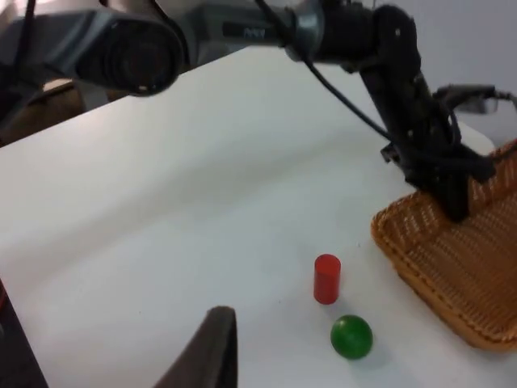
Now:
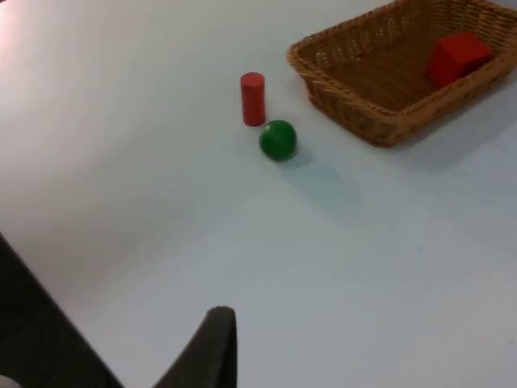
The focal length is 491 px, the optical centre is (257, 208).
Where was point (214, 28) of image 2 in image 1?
[291, 167]
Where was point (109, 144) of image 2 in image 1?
[175, 307]
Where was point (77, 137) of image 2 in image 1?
[144, 293]
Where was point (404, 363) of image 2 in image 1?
out of view
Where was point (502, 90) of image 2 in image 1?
out of view
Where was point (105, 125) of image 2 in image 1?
[173, 282]
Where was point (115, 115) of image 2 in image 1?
[184, 270]
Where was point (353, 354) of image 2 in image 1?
out of view
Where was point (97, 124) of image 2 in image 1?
[165, 280]
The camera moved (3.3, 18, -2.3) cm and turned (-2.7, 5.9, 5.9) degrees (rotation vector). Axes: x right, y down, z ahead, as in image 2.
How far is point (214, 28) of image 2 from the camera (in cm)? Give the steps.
Same point in image 1: (291, 167)
Lens distortion: small
Corrected for the turn = (291, 167) rotated by (2.7, -5.9, -5.9) degrees = (235, 143)
Disparity in y = 143 − 28 = 115 px
Pixels from centre = 143 − 208 = -65 px
Depth = (focal length × move down − pixels from centre × move ahead) / disparity = (491 × 18 − (-65) × (-2.3)) / 115 = (8838 − 149.5) / 115 = 8688.5 / 115 = 75.6 cm
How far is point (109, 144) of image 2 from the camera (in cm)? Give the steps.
Same point in image 1: (175, 307)
Lens distortion: small
Corrected for the turn = (175, 307) rotated by (2.7, -5.9, -5.9) degrees = (133, 296)
Disparity in y = 296 − 144 = 152 px
Pixels from centre = 296 − 208 = 88 px
Depth = (focal length × move down − pixels from centre × move ahead) / disparity = (491 × 18 − 88 × (-2.3)) / 152 = (8838 − (-202.4)) / 152 = 9040.4 / 152 = 59.5 cm
